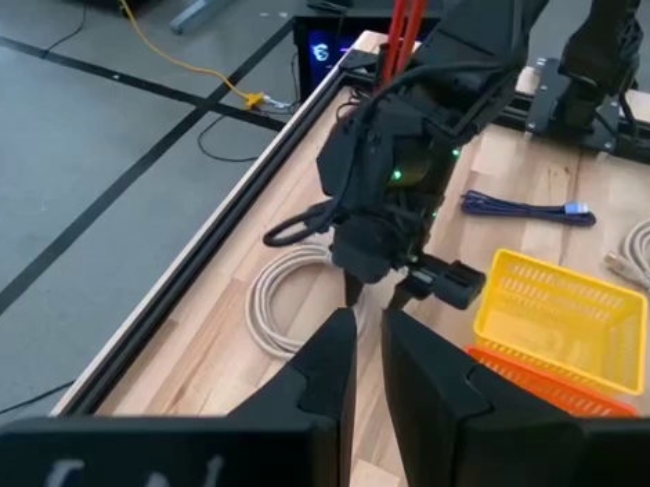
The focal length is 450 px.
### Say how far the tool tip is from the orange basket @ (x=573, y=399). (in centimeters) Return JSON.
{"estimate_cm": 37.6}

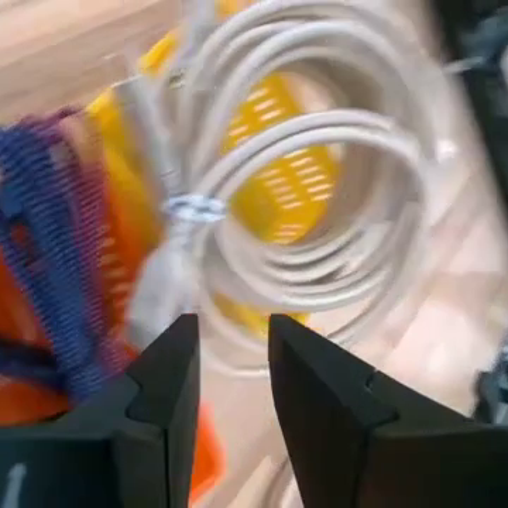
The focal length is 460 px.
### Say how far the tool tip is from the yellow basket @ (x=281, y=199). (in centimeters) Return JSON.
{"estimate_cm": 20.9}

